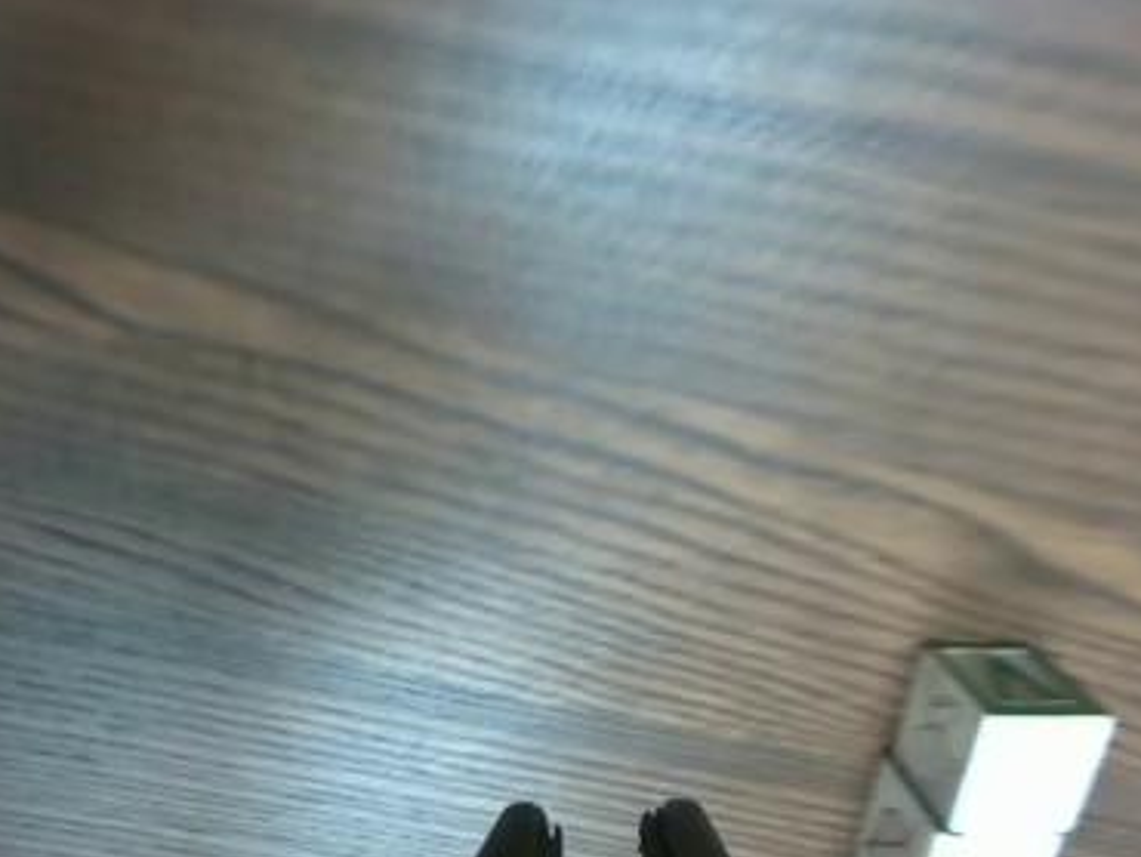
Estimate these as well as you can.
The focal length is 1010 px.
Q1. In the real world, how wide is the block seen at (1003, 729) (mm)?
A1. 44 mm

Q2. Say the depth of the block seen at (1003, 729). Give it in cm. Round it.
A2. 20 cm

